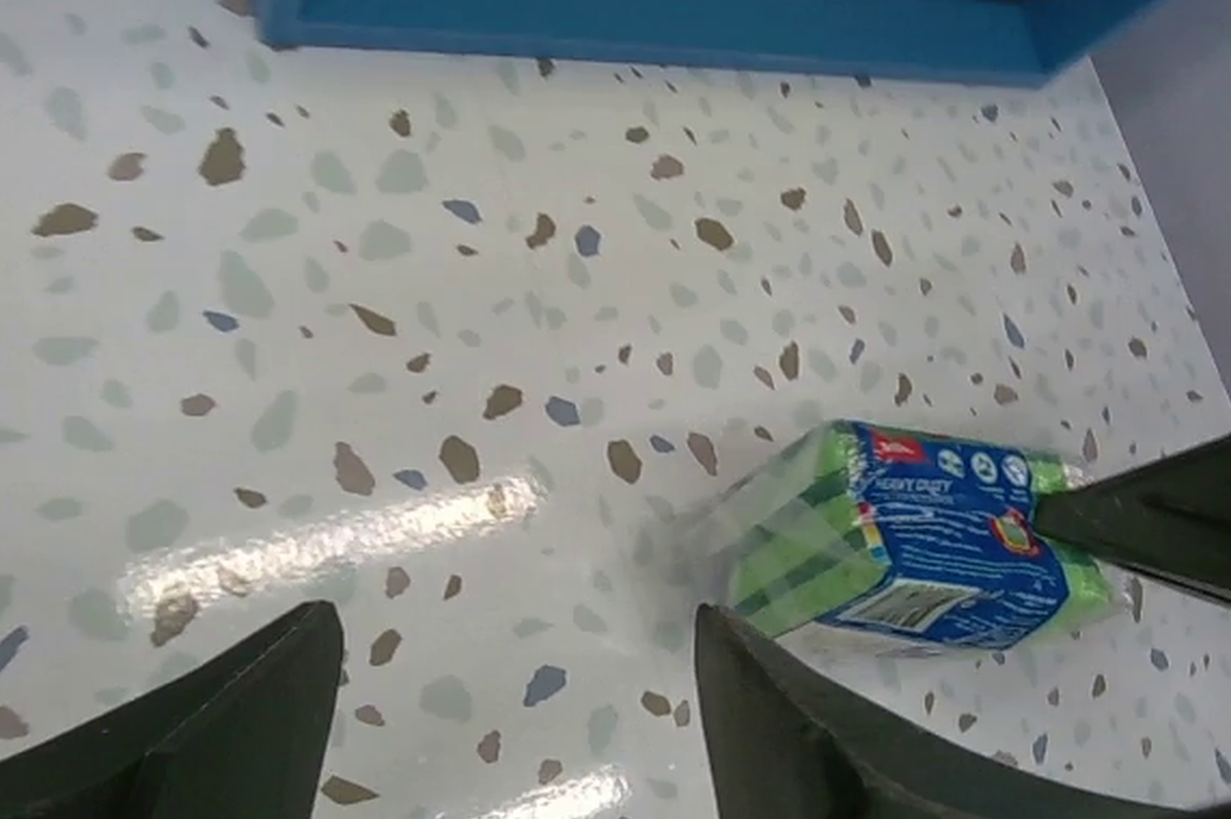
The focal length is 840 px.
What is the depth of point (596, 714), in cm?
31.3
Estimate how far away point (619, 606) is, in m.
0.33
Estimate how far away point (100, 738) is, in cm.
8.6
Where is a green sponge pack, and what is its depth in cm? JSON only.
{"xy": [884, 531], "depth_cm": 26.4}
